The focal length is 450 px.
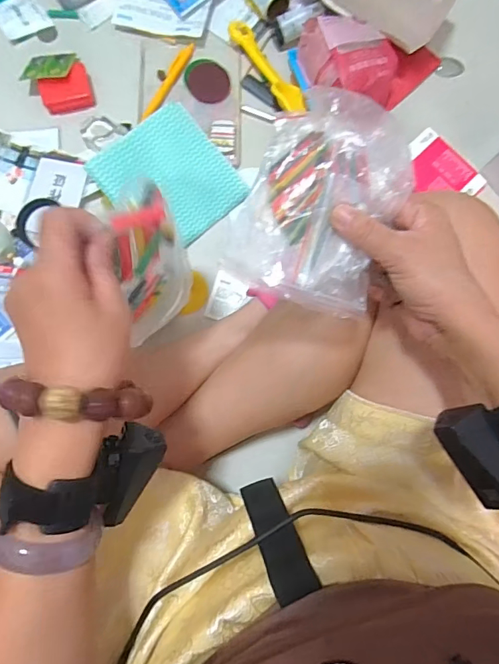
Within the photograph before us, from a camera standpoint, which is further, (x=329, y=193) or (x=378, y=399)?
(x=378, y=399)

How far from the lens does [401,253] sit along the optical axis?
0.296 m

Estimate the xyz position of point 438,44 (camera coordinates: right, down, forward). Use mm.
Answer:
(270, -412, 643)

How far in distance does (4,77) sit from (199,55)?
258 mm

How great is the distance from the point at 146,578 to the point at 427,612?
0.230 meters

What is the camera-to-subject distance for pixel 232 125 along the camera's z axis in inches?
23.28

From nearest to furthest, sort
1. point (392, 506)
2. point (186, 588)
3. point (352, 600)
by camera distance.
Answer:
point (352, 600) → point (186, 588) → point (392, 506)

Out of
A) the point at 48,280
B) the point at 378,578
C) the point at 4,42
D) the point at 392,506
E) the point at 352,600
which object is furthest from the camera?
the point at 4,42

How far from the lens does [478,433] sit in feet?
0.941

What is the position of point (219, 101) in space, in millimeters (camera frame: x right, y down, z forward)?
(-39, -308, 601)

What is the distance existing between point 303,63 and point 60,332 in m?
0.522

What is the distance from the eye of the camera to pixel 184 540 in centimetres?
38.5

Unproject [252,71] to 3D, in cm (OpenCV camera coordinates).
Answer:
(0.4, -35.4, 61.1)

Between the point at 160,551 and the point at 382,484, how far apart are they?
0.662 feet

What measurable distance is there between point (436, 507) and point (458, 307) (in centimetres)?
19.1

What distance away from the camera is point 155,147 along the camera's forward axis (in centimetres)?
55.2

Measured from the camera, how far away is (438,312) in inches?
11.69

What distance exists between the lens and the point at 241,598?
31.4 cm

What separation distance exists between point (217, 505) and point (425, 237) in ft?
1.023

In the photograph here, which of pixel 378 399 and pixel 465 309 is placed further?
pixel 378 399

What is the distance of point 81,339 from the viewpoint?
0.261 meters

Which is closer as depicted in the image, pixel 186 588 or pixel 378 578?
pixel 378 578

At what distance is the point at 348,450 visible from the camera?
0.410 meters
